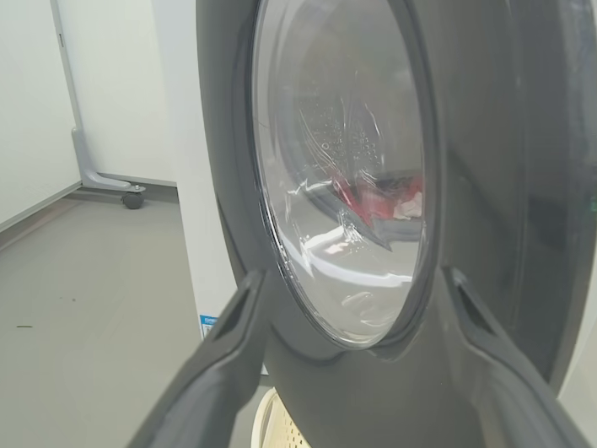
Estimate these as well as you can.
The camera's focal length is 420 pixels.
How far into the scene is the spot at [38, 261], counting from the camera?
A: 0.467 m B: 0.997 m
B
Relative to the camera, is the spot at [475, 365] farther off than the spot at [122, 150]?
A: No B: Yes
A
How far off is the spot at [407, 384] from whoever took this picture?
A: 0.172 m B: 0.094 m
A
distance the spot at [122, 150] and the spot at [110, 116]
A: 0.098 m B: 0.144 m
A
